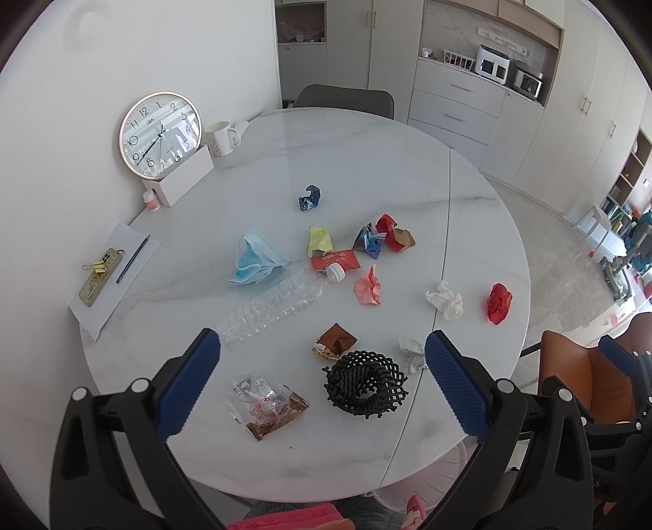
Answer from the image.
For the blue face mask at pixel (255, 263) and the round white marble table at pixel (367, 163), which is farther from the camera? the round white marble table
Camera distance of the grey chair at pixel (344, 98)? 976 mm
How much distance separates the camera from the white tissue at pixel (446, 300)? 424 mm
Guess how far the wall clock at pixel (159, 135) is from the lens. 530 mm
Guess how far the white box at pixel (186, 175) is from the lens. 612 mm
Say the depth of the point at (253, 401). 330 mm
